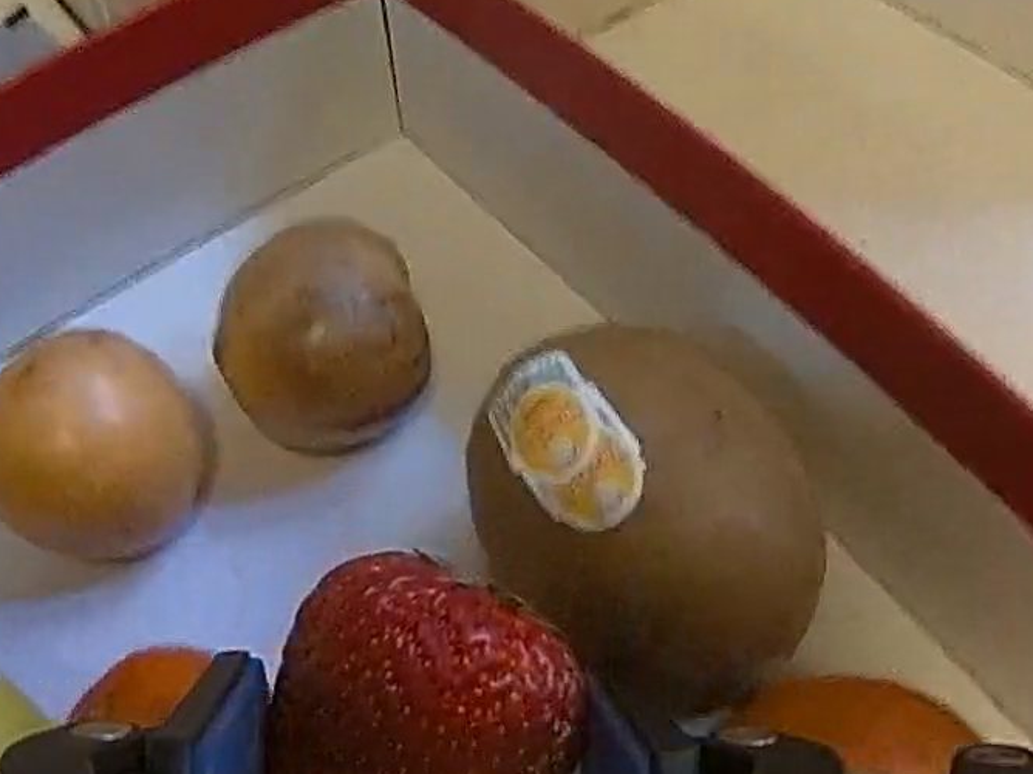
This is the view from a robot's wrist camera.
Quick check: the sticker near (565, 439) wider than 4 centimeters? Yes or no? No
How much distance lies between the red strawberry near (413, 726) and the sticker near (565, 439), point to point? 61 millimeters
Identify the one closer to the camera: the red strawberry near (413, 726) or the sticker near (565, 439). The red strawberry
